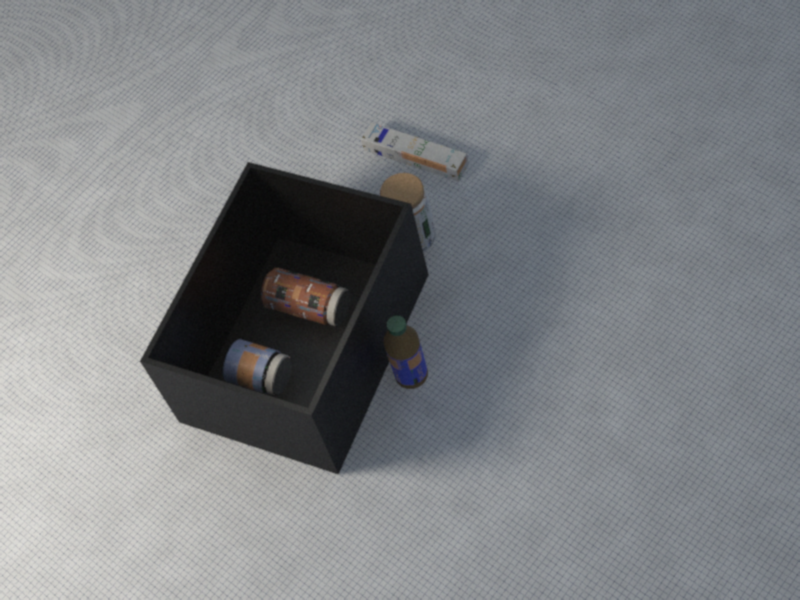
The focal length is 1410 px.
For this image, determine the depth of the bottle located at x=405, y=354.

2.25 meters.

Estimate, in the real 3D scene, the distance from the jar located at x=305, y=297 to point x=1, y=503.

Roughly 0.61 meters.

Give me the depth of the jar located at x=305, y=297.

2.39 meters.

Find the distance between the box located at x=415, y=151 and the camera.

I'd estimate 2.56 meters.

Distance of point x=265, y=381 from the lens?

Close to 2.33 meters.

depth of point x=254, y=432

It's about 2.27 meters away.

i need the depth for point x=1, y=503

Depth: 2.35 meters.

